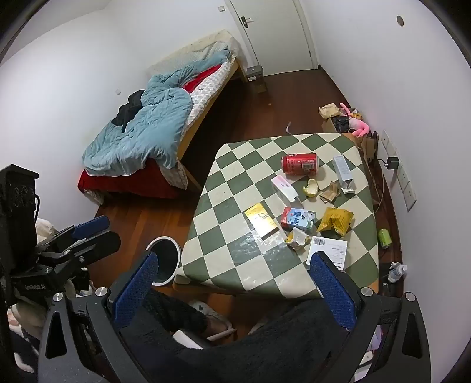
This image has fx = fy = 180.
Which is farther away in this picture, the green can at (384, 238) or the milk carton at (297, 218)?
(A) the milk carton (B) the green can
B

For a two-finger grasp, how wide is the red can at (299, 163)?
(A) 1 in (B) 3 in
B

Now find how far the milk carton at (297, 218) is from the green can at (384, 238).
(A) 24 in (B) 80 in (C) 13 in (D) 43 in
A

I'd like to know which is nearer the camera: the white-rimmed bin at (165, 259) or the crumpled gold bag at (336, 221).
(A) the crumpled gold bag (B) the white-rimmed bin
A

